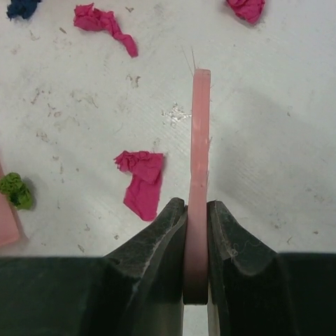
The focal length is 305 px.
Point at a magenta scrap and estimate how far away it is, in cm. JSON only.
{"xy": [141, 182], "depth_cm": 35.0}
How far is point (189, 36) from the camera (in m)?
0.368
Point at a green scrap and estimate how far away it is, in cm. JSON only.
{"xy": [14, 191], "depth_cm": 35.1}
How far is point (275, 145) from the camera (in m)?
0.338
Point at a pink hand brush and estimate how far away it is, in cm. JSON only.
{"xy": [200, 155], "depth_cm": 15.6}
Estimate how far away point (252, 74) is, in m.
0.352
